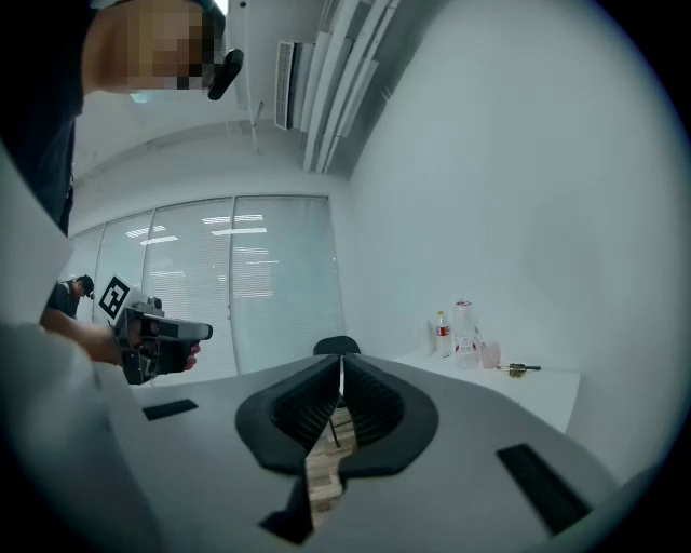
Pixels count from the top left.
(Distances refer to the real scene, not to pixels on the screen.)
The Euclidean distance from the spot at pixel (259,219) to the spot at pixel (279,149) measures 1.1 m.
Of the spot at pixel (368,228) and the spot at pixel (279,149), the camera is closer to the spot at pixel (368,228).
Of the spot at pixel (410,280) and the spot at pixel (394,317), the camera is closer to the spot at pixel (410,280).
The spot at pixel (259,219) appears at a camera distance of 1.6 m.
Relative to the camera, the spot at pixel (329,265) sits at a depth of 1.7 m.
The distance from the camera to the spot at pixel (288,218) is 1.7 m.
